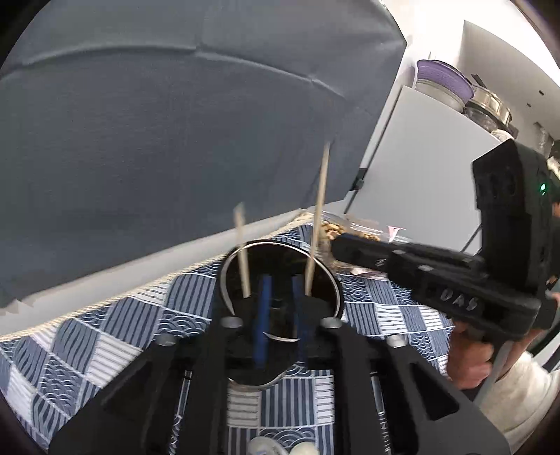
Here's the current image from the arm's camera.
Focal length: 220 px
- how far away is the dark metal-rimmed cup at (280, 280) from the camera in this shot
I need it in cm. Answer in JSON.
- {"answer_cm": 21.7}
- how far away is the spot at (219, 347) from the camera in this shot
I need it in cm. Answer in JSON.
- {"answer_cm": 6.8}
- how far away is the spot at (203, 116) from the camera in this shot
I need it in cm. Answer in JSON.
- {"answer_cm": 23.7}
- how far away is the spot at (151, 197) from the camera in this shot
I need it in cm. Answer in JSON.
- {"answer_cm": 25.7}
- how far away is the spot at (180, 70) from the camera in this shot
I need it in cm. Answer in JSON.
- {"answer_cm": 17.5}
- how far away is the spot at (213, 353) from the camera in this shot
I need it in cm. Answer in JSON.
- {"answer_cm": 6.4}
